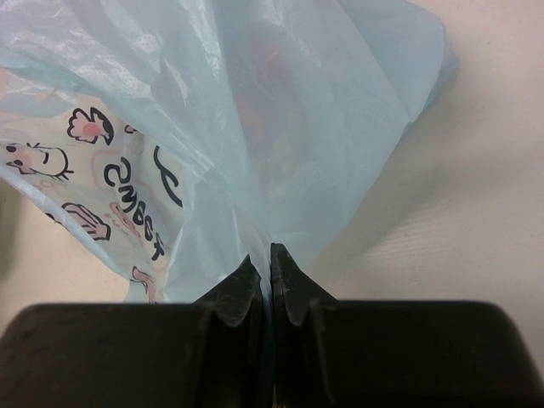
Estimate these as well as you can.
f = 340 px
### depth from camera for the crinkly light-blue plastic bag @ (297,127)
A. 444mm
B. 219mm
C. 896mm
B.

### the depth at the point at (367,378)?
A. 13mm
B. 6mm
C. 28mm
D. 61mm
C.

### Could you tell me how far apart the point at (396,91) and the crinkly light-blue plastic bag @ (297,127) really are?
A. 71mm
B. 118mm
A.

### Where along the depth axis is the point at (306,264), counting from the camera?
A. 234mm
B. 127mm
A.

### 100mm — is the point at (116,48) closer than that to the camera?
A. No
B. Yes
A.

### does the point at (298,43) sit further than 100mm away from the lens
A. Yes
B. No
A.

